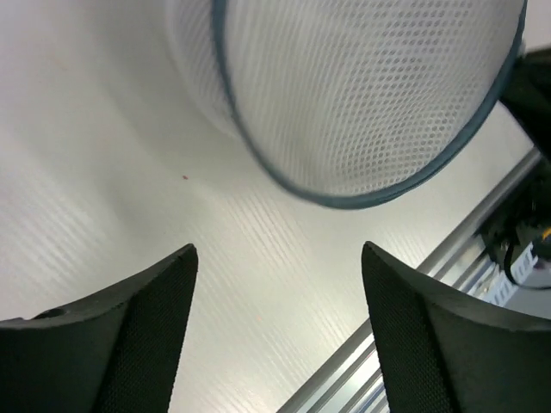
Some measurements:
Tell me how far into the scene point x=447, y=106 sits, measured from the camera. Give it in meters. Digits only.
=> 0.165
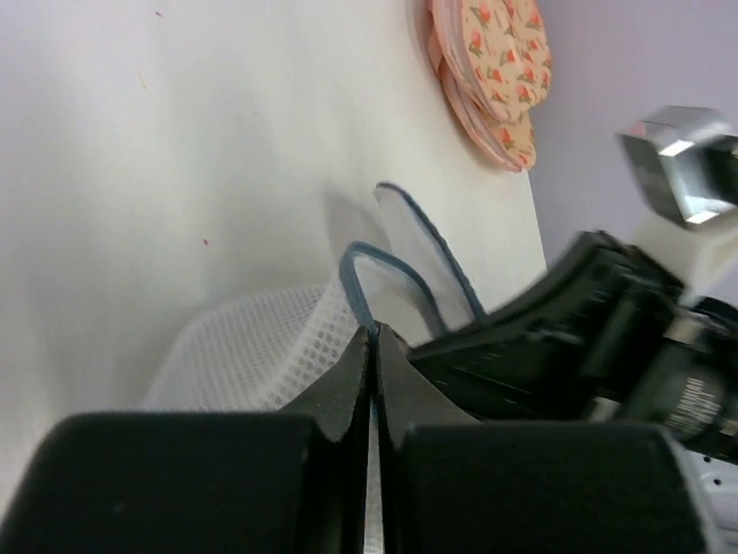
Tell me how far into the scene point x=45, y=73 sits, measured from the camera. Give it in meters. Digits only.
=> 0.215
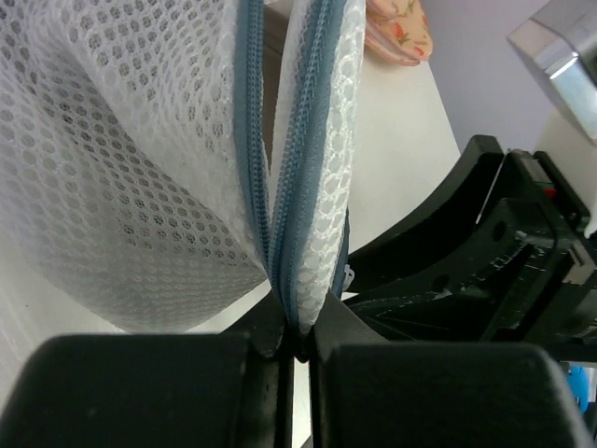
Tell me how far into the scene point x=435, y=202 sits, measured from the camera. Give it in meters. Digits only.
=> 0.185
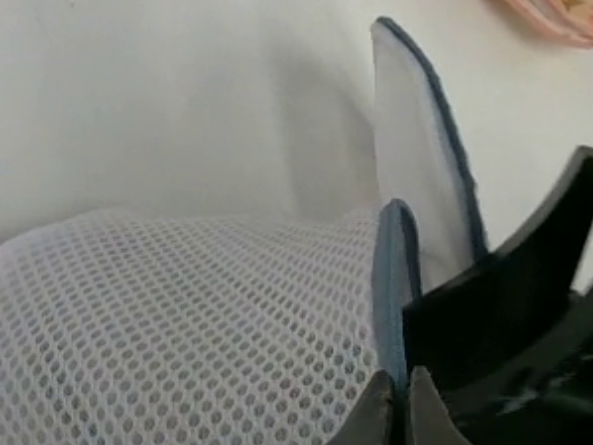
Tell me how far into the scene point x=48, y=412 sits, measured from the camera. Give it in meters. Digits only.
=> 0.203
